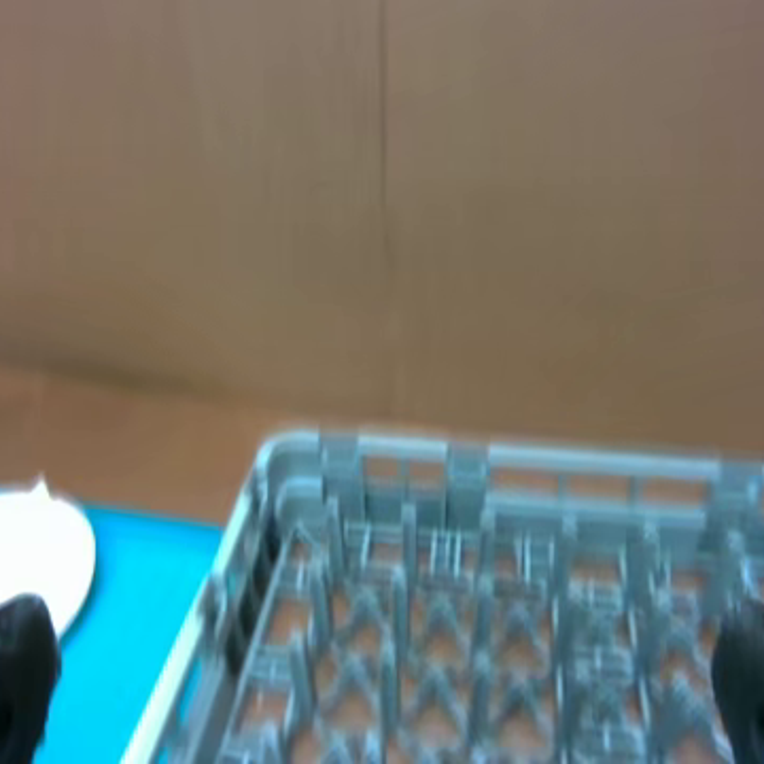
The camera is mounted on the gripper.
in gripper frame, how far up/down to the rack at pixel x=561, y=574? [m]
The up/down offset of the rack at pixel x=561, y=574 from the tool axis, in the gripper frame, is 0.261 m down.
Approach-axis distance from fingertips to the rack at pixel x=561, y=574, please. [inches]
Moving straight along its axis, the tool tip reaches the level of the rack at pixel x=561, y=574 after 12.6 in.
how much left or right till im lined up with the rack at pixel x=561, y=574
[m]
Compared with the fingertips, the rack at pixel x=561, y=574 sits off to the side by 0.126 m to the right.
